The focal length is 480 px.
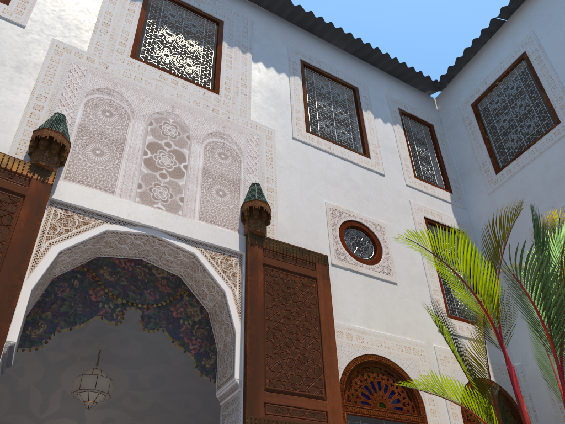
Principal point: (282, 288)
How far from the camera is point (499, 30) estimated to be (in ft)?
15.5

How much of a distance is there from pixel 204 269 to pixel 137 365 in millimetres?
2326

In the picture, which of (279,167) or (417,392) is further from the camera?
(279,167)

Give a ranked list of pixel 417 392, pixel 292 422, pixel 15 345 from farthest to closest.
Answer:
1. pixel 417 392
2. pixel 292 422
3. pixel 15 345

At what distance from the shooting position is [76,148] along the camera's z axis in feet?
8.84

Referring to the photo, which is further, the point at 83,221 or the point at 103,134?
the point at 103,134

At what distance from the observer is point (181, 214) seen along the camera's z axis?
2827 mm

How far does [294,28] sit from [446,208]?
7.32 feet

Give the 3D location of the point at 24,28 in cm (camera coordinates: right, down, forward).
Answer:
(-157, -158, 294)

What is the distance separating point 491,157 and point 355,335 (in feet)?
8.22

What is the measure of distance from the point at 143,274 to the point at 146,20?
3.04 m

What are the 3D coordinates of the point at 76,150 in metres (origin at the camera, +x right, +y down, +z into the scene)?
(-1.14, -0.76, 2.68)

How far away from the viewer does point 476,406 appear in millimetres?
2279

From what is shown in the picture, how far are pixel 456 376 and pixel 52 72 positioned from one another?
3.20m

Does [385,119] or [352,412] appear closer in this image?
[352,412]

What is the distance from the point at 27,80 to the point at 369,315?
8.16ft

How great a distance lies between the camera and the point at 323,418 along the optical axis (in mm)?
2542

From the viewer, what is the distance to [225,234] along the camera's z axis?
9.51ft

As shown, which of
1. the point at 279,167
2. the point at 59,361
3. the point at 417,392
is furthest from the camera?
the point at 59,361

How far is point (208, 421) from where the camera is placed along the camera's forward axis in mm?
4744

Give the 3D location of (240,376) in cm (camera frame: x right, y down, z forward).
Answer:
(-22, 45, 249)

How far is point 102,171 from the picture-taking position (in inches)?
106

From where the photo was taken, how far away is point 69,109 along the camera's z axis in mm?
2804
